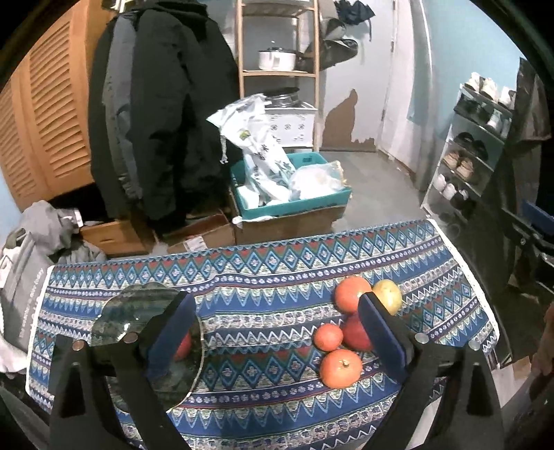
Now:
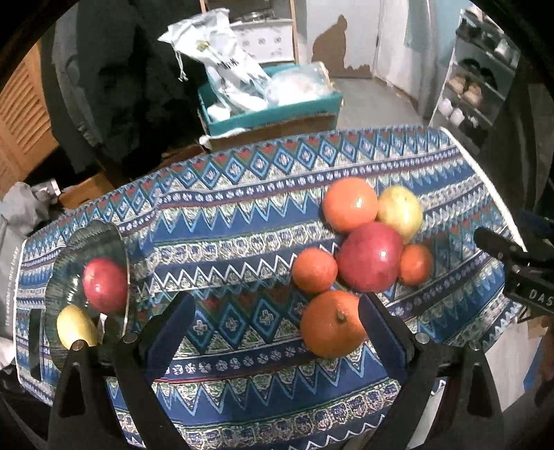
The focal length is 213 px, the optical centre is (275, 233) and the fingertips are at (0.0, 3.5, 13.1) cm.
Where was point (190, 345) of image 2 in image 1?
[245, 383]
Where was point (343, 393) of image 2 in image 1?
[345, 412]
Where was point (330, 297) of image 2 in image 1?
[338, 353]
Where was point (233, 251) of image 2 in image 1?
[274, 322]
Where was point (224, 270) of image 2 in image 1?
[268, 334]
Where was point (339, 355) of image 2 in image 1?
[342, 388]
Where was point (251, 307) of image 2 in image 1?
[286, 359]
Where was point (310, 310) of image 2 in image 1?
[325, 361]
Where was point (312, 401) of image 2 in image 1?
[325, 418]
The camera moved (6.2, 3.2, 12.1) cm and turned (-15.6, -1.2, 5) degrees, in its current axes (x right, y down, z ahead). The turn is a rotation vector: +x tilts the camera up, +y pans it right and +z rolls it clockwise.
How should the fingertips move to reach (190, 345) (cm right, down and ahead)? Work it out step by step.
In image 1: (245, 383)
Lens distortion: too large to triangulate
Depth ~ 17.6 cm
Right of the camera ~ -8.3 cm
Down from the camera ~ 11.1 cm
From the fingertips = (right, down, depth) - fingertips = (-8.3, 11.1, 17.6) - (0.0, 3.5, 13.1) = (-8.3, 7.6, 4.5) cm
Would the fingertips close on that exact spot? no
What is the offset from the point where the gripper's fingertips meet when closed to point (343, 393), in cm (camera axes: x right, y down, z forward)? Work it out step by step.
In image 1: (345, 412)
Lens distortion: too large to triangulate
Depth ~ 15.4 cm
Right of the camera ~ 6.6 cm
Down from the camera ~ 15.3 cm
From the fingertips = (right, down, depth) - fingertips = (6.6, 15.3, 15.4) - (0.0, 3.5, 13.1) = (6.6, 11.8, 2.3) cm
Would the fingertips close on that exact spot? no
